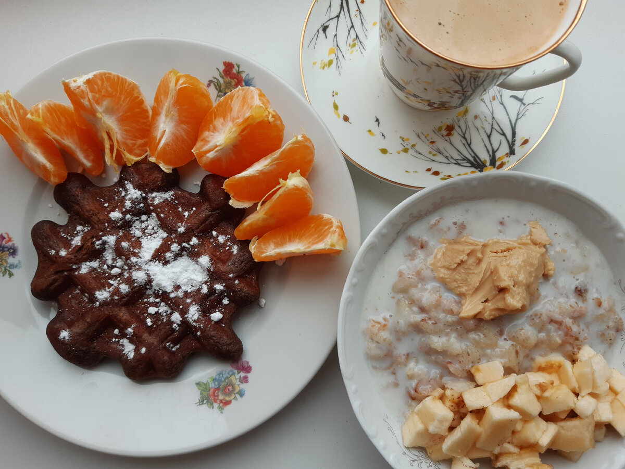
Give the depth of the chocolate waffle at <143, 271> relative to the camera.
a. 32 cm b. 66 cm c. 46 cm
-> a
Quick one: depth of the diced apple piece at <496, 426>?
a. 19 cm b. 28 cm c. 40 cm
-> b
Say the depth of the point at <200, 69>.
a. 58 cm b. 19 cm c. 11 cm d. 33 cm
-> d
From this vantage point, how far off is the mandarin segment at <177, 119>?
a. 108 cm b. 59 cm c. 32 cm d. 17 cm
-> c
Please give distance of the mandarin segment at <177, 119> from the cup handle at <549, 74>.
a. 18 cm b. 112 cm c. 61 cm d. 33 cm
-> a
